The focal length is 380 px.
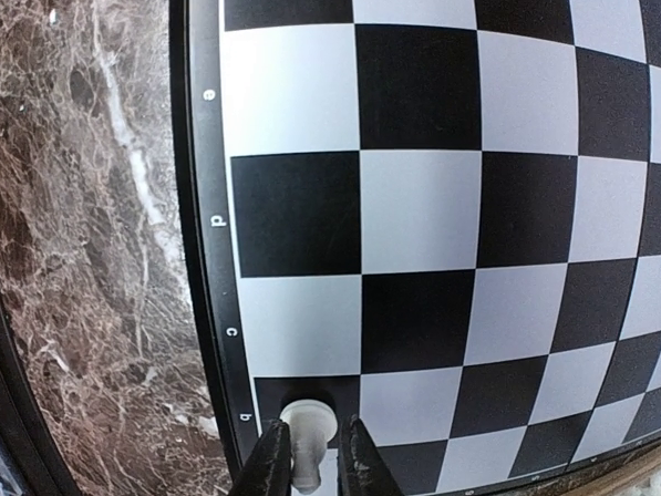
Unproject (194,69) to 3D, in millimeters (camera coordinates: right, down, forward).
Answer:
(-33, -44, 82)

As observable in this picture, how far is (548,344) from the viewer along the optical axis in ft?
0.349

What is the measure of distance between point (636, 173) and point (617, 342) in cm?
6.0

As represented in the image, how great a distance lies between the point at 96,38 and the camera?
0.091 m

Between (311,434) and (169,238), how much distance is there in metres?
0.072

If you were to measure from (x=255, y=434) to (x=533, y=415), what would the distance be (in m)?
0.098

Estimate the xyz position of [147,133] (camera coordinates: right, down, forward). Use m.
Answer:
(-0.055, -0.034, 0.101)

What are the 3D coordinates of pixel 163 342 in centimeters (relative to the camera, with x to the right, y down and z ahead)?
(-5.8, 3.3, 12.1)

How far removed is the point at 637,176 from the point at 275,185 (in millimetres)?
111

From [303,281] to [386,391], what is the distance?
0.143 ft

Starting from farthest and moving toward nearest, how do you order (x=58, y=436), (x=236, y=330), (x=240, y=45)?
1. (x=58, y=436)
2. (x=236, y=330)
3. (x=240, y=45)

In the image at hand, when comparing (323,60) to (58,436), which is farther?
(58,436)

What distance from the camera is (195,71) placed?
8.2 centimetres

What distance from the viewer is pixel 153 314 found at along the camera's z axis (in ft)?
0.386

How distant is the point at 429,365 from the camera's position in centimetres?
10.6

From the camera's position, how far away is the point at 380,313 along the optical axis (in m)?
0.101

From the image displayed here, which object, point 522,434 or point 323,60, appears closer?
point 323,60

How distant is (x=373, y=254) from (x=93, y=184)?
0.090 meters

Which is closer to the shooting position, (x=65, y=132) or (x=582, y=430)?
(x=65, y=132)

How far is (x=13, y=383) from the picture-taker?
127 millimetres

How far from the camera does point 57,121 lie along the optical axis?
0.321 feet

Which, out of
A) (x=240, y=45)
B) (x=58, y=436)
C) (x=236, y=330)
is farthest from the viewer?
(x=58, y=436)

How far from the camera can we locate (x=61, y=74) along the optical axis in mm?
93
